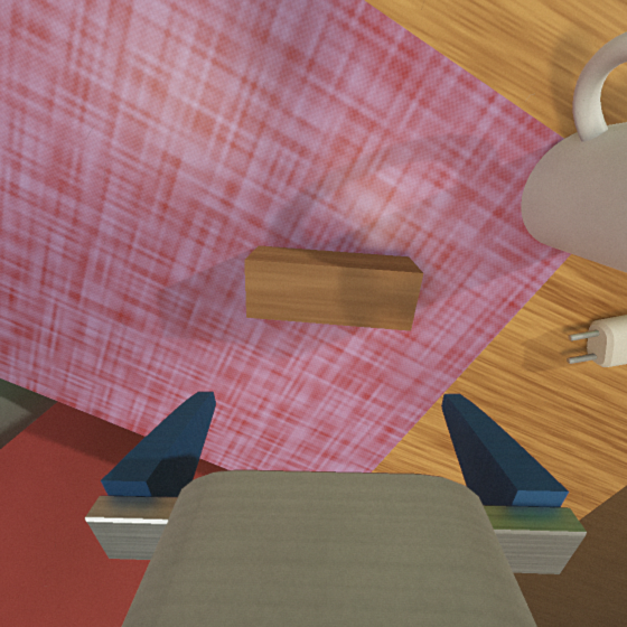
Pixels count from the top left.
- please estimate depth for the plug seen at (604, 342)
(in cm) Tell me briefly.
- Looks like 20.3 cm.
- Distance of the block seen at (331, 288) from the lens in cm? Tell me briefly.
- 17.7 cm or so.
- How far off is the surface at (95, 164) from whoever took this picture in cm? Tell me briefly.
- Depth: 19.1 cm.
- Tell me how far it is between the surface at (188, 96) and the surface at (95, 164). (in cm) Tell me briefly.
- About 7.3 cm apart.
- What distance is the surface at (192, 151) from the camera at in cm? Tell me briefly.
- Approximately 18.5 cm.
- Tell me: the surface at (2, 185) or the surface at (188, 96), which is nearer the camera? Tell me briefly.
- I'd say the surface at (188, 96).
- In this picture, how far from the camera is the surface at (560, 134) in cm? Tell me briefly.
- 17.0 cm from the camera.
